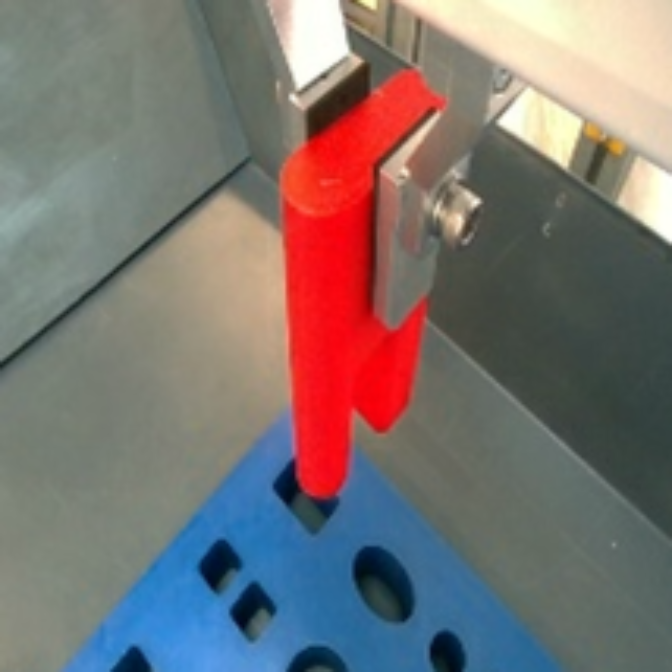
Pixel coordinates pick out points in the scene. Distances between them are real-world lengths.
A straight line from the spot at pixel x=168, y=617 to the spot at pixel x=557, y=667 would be 245 millimetres long.
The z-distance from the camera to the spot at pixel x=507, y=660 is 314 millimetres.
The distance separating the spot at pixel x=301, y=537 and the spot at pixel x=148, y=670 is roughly 123 millimetres.
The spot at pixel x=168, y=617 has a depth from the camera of 321 millimetres.
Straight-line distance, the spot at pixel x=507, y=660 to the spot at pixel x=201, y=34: 494 millimetres.
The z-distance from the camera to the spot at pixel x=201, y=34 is 526 millimetres.
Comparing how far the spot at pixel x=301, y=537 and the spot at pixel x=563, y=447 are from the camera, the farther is the spot at pixel x=563, y=447.
